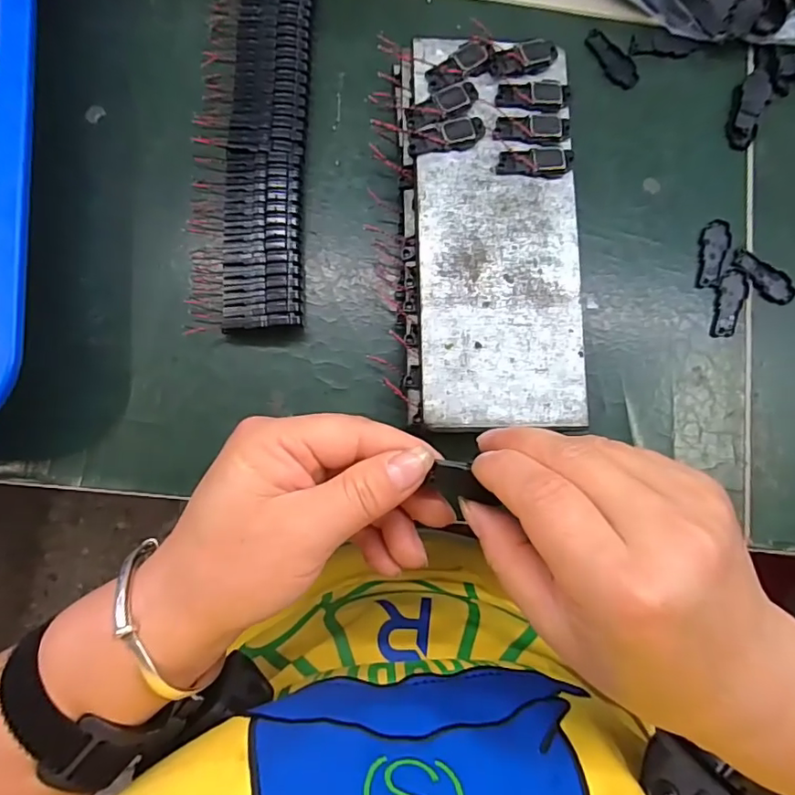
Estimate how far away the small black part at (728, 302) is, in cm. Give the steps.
Edges: (737, 269), (713, 337)
True size ≈ 4.0 cm
Size in pixels = √((737 − 713)² + (337 − 269)²) = 72 px
Focal length ≈ 530 px
Distance = focal length × true size ÷ size in pixels = 530 × 4.0 ÷ 72 = 29.4 cm
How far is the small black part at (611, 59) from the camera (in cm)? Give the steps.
Edges: (587, 35), (636, 84)
True size ≈ 4.0 cm
Size in pixels = √((636 − 587)² + (84 − 35)²) = 69 px
Distance = focal length × true size ÷ size in pixels = 530 × 4.0 ÷ 69 = 30.7 cm
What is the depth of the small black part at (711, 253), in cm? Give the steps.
Edges: (716, 219), (713, 287)
True size ≈ 3.8 cm
Size in pixels = √((716 − 713)² + (287 − 219)²) = 68 px
Distance = focal length × true size ÷ size in pixels = 530 × 3.8 ÷ 68 = 29.6 cm
